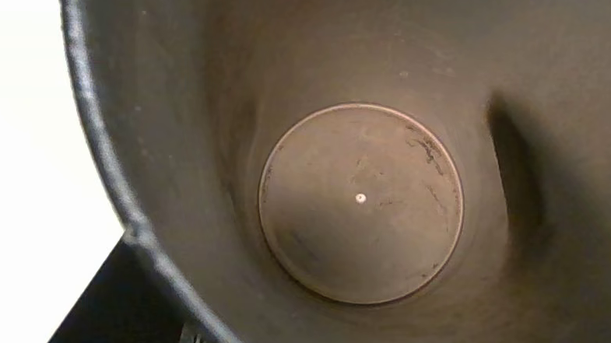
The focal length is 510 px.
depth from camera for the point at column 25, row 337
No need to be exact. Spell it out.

one hundred sixty-one millimetres

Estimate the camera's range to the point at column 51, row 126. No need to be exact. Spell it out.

one hundred eighty-seven millimetres

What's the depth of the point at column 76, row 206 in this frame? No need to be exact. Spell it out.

one hundred seventy-five millimetres

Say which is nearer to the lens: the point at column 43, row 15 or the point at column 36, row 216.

the point at column 36, row 216

